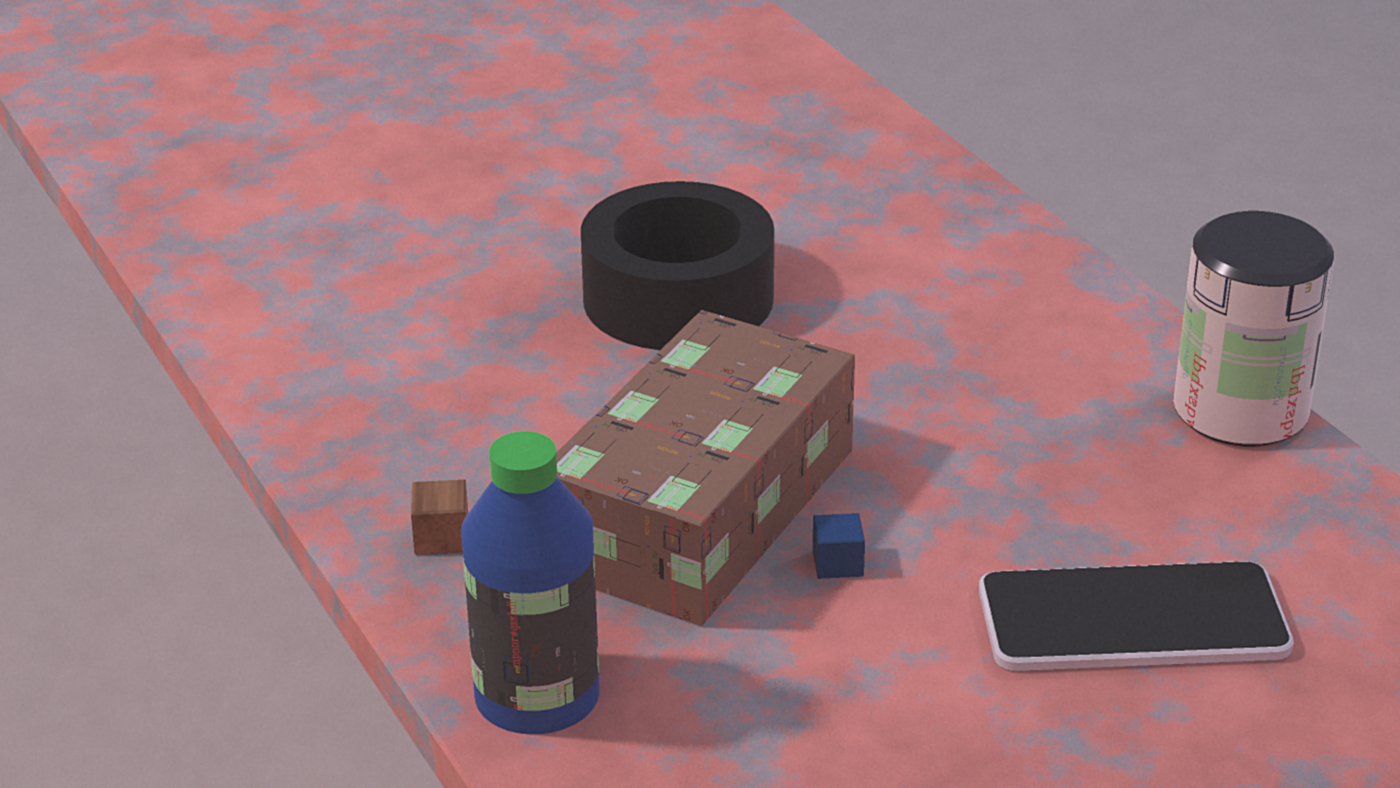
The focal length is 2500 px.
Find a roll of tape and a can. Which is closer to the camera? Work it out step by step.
Roll of tape: at (675, 235), depth ~ 150.9 cm
Can: at (1252, 327), depth ~ 131.3 cm
Comparison: 131.3 < 150.9
Closer: can
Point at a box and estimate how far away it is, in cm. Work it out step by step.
Pixel: (708, 460)
Opposite edges: (624, 386), (787, 525)
Apparent size = sqrt((787 - 624)**2 + (525 - 386)**2) = 214 px
Real size ~ 11.1 cm
Distance from the camera = focal length * real size / apparent size = 2500 * 11.1 / 214 = 129.7 cm
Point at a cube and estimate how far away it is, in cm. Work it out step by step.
Pixel: (838, 545)
Opposite edges: (836, 514), (840, 577)
Apparent size = sqrt((840 - 836)**2 + (577 - 514)**2) = 63 px
Real size ~ 3.2 cm
Distance from the camera = focal length * real size / apparent size = 2500 * 3.2 / 63 = 127.0 cm
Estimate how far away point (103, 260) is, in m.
1.552
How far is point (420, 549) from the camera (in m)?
1.284
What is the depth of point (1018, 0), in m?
3.444
